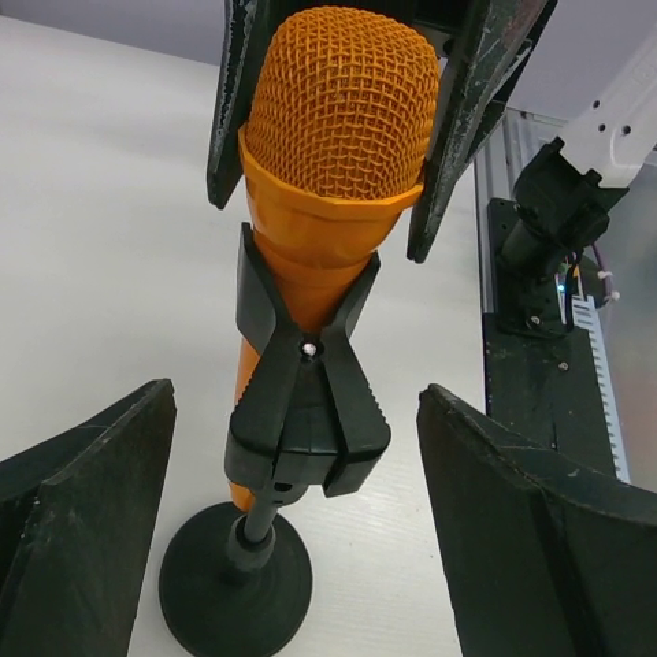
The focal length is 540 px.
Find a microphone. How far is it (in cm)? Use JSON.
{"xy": [334, 136], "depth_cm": 11.2}
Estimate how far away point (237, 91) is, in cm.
13.0
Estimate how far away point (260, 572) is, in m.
0.380
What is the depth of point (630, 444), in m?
0.495
